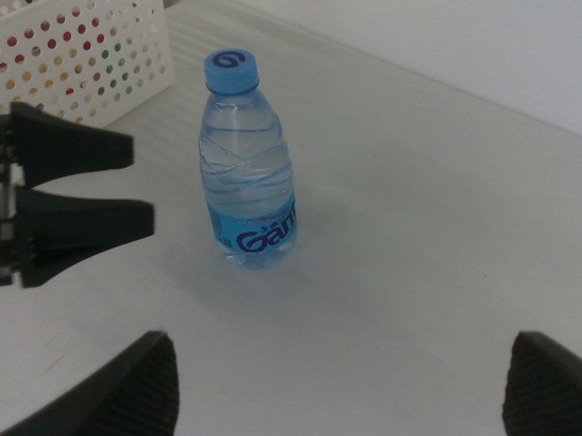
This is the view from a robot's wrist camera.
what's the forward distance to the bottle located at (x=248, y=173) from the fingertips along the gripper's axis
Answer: Approx. 245 millimeters
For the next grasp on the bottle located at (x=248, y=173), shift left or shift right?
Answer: Left
